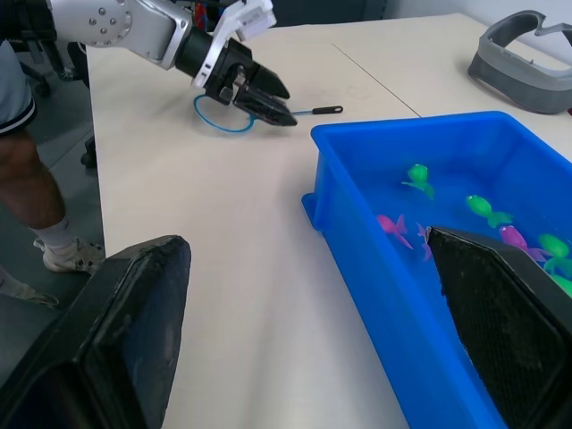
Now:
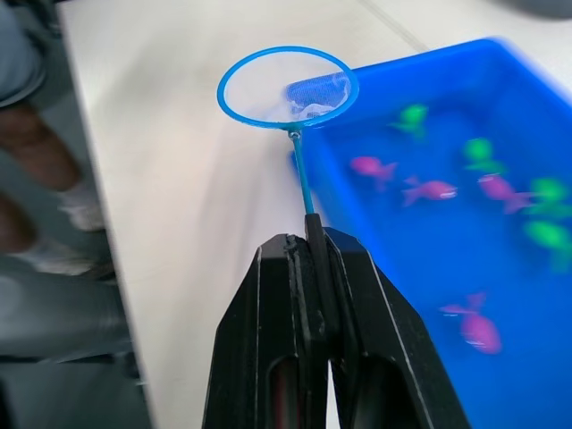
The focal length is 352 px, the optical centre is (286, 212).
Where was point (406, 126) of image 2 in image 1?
[413, 184]
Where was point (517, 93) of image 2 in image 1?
[522, 162]
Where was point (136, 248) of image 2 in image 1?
hidden
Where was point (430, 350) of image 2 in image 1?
on the gripper
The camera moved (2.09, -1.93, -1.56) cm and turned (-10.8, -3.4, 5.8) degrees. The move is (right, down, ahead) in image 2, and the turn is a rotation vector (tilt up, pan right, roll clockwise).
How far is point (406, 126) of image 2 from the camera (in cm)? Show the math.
Match in image 1: (413, 184)
Lens distortion: small
Without the rotation = (413, 184) rotated by (10.8, 3.4, -5.8) degrees = (435, 99)
Parallax in x = 435 - 406 = 29 px
Pixels from centre = 435 - 286 = 149 px
Depth = (focal length * move right - pixels from centre * move ahead) / parallax = (352 * 2.09 - 149 * (-1.56)) / 29 = (735.68 - (-232.44)) / 29 = 968.12 / 29 = 33.4 cm
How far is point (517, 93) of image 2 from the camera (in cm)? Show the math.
Match in image 1: (522, 162)
Lens distortion: small
Without the rotation = (522, 162) rotated by (10.8, 3.4, -5.8) degrees = (557, 60)
Parallax in x = 557 - 517 = 40 px
Pixels from centre = 557 - 286 = 271 px
Depth = (focal length * move right - pixels from centre * move ahead) / parallax = (352 * 2.09 - 271 * (-1.56)) / 40 = (735.68 - (-422.76)) / 40 = 1158.44 / 40 = 29.0 cm
